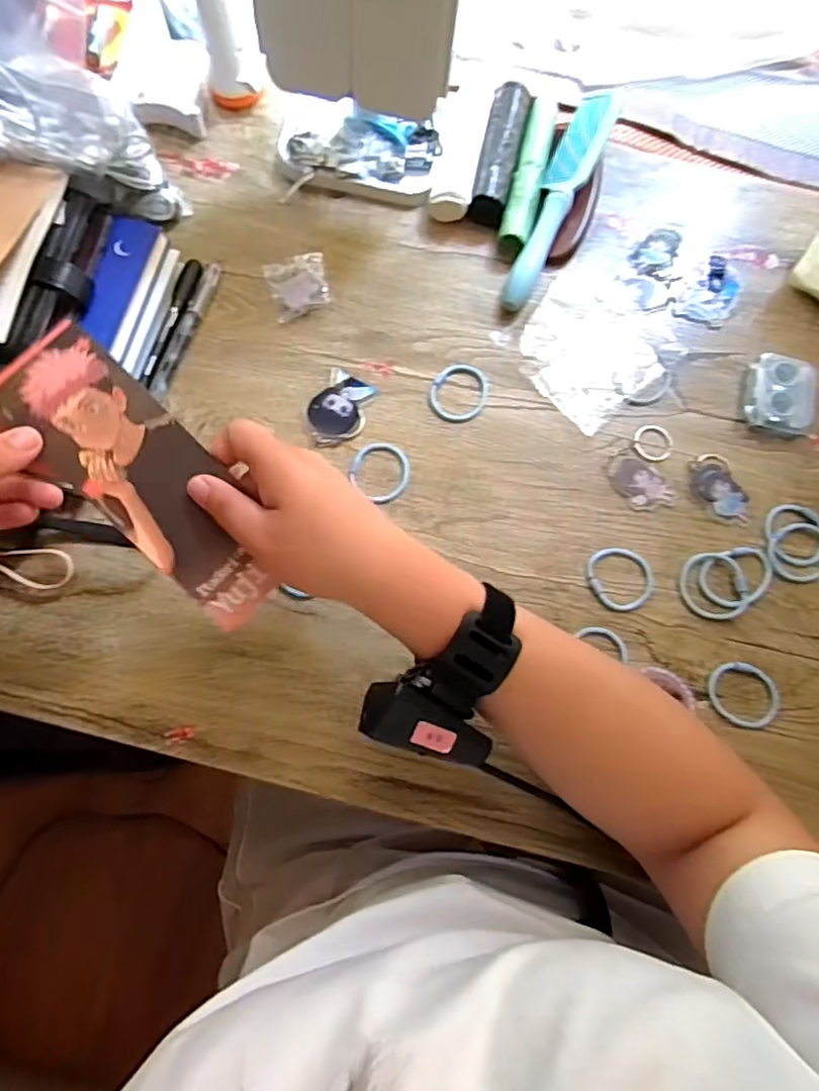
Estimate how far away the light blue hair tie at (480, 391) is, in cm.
48.8
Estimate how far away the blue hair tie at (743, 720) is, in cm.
43.9
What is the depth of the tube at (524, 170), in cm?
53.3
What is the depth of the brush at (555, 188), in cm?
51.7
